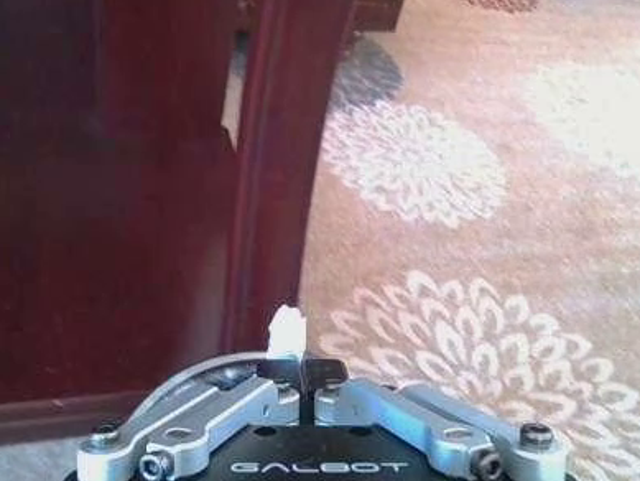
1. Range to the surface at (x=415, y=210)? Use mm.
1033 millimeters.
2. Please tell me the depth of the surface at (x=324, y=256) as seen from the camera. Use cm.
Close to 92.2 centimeters.
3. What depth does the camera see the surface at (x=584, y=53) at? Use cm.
Looks like 158.6 centimeters.
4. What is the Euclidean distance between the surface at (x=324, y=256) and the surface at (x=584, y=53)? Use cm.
It comes to 103.0 centimeters.
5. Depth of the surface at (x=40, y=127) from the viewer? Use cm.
Roughly 81.9 centimeters.
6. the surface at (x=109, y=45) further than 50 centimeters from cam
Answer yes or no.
Yes
